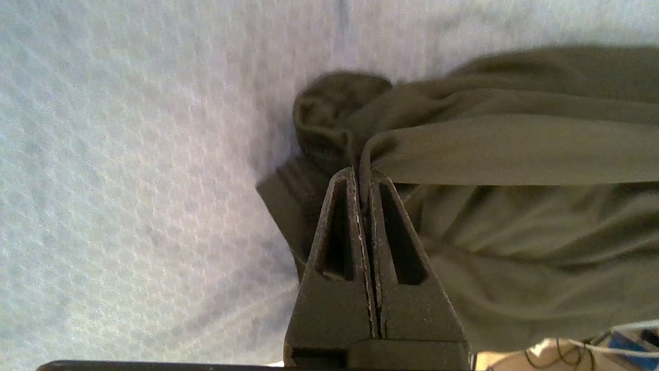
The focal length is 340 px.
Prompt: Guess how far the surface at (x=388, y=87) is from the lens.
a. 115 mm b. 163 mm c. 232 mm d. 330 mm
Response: b. 163 mm

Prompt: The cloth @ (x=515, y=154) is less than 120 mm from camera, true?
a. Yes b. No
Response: b. No

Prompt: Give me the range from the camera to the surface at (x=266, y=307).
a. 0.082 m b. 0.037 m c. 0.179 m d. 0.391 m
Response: c. 0.179 m

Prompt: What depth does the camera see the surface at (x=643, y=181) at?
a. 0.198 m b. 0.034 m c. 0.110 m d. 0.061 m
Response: a. 0.198 m

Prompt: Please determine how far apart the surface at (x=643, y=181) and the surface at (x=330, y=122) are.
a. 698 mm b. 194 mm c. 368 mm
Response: b. 194 mm

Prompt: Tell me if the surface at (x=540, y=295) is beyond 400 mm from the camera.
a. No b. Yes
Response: a. No

